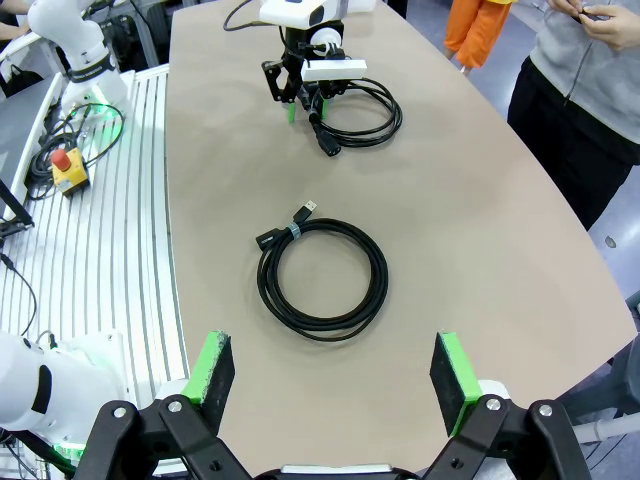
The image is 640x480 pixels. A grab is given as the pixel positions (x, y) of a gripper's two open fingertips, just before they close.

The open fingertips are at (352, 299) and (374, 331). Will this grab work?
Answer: Yes

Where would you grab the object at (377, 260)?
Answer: [[251, 272], [287, 273]]

